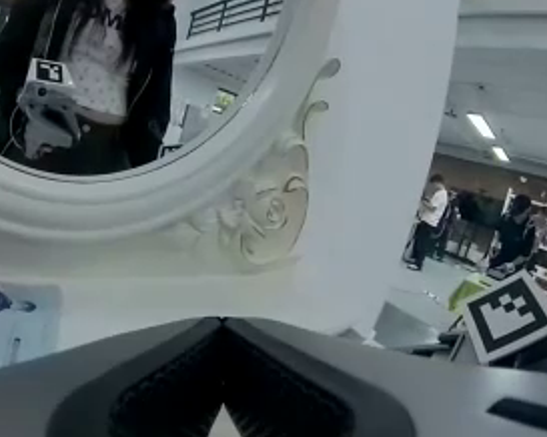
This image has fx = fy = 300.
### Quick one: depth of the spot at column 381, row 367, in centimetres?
7.5

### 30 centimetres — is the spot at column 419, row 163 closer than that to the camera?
No.

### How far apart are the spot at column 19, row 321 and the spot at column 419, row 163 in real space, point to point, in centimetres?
86.1

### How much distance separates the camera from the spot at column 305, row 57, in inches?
13.7

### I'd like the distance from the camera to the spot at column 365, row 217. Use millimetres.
633

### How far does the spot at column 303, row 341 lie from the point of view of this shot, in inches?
3.7

